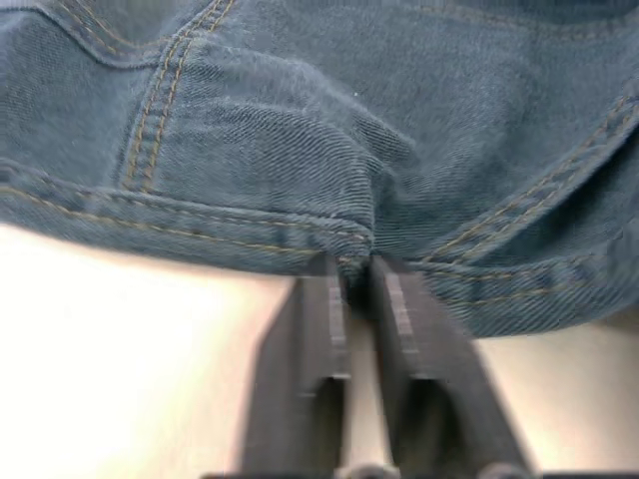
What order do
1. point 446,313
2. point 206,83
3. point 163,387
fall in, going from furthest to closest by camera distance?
point 206,83 → point 163,387 → point 446,313

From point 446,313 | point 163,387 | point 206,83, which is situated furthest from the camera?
point 206,83

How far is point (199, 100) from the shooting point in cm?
10.9

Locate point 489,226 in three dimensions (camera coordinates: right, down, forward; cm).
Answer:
(4.1, -0.3, 9.5)

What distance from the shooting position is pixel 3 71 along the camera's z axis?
0.11m

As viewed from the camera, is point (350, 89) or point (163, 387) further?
point (350, 89)

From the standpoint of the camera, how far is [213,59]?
0.12 meters

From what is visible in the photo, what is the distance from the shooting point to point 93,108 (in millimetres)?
115

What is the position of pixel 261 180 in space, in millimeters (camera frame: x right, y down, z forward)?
(-15, -15, 100)

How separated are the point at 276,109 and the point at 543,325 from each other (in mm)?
85

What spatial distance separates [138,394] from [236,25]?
113 mm

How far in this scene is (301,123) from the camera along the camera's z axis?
101 millimetres

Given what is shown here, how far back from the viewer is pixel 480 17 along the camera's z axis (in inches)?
5.43

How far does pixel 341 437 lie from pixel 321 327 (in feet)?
0.06

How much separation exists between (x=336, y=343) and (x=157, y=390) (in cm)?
5.1

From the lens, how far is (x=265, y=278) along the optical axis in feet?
0.32

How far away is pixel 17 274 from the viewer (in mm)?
98

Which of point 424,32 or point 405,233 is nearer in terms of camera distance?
point 405,233

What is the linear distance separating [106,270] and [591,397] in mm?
122

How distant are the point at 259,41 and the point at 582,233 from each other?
107mm

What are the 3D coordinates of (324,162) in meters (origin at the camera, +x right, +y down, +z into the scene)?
(0.001, -0.019, 0.098)

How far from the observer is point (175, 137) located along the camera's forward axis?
10.6 cm

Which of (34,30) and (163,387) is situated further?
(34,30)
